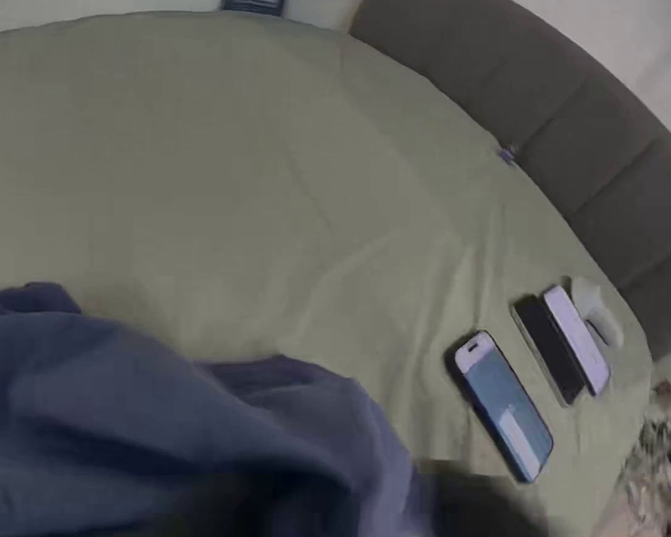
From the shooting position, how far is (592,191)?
20.30 inches

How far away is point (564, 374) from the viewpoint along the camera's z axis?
34.8cm

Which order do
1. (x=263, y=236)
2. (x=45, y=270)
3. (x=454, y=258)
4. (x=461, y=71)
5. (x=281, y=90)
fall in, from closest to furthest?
(x=45, y=270)
(x=263, y=236)
(x=454, y=258)
(x=281, y=90)
(x=461, y=71)

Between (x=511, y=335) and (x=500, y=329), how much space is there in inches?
0.71

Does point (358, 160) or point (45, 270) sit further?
point (358, 160)

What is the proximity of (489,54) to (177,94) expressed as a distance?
596 mm

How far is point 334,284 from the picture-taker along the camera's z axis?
0.282 m

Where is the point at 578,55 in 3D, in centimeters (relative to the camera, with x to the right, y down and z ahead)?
(43.7, -41.6, 47.4)

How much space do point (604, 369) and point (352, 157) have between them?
45.7 centimetres

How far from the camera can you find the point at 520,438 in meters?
0.263

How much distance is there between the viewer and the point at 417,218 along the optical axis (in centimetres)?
38.5

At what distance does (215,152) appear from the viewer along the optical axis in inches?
12.79

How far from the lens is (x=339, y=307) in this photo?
0.885 ft

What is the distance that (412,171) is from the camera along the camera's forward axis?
1.459 feet

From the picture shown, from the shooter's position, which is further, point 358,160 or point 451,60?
point 451,60

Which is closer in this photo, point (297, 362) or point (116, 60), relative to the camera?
point (297, 362)

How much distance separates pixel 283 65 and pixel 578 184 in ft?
1.825

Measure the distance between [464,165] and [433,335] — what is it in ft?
1.098

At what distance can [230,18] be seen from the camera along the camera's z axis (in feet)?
2.128

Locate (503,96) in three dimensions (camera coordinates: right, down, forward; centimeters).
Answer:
(32.6, -35.5, 60.2)

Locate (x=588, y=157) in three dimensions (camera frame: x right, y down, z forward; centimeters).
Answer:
(44.9, -21.7, 50.9)

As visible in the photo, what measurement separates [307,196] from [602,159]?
1.766 ft

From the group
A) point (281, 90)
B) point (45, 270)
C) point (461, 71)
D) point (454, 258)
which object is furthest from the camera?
point (461, 71)
